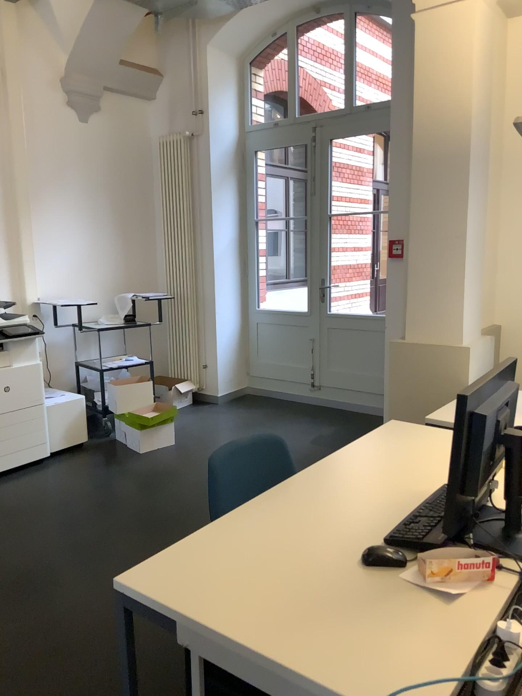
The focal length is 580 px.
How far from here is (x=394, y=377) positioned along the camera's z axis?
351cm

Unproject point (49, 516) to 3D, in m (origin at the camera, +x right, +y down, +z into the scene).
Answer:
(-1.22, 1.02, 3.34)

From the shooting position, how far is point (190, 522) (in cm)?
330

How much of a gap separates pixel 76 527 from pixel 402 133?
3.43 m

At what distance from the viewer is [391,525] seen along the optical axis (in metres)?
1.67

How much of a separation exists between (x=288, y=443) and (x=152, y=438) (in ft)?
3.57

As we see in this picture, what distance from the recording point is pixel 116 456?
434cm

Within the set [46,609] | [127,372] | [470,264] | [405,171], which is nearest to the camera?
[46,609]

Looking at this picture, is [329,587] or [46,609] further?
[46,609]

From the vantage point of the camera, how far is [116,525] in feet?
10.6

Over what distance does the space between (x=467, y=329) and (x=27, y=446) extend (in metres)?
3.09

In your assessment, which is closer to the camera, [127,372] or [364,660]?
[364,660]

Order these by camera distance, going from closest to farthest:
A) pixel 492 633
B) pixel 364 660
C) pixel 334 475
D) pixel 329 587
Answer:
1. pixel 364 660
2. pixel 492 633
3. pixel 329 587
4. pixel 334 475

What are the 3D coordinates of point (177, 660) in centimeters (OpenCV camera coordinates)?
(-30, 117, 211)

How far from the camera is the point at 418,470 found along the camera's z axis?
2037 millimetres

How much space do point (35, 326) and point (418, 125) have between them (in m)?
2.85

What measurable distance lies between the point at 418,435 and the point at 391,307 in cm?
209

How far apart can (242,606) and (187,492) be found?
2.47m

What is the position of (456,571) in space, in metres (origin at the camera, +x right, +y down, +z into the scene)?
(0.47, 0.55, 1.38)

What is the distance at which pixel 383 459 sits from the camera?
2.16 meters

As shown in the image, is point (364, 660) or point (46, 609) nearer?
point (364, 660)

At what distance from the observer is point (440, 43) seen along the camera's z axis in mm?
3137

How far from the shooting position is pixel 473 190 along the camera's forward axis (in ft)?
11.0
